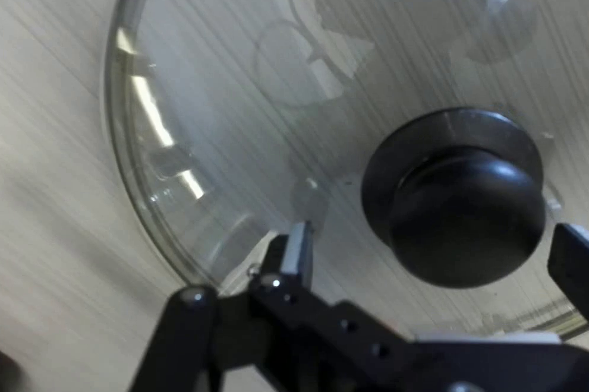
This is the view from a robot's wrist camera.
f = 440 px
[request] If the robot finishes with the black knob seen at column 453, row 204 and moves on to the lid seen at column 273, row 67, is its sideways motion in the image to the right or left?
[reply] left
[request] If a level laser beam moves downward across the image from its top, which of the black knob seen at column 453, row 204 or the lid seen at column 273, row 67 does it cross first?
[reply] the lid
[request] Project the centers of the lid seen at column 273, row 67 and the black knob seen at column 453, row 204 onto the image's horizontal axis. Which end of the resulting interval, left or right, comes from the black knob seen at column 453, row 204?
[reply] right
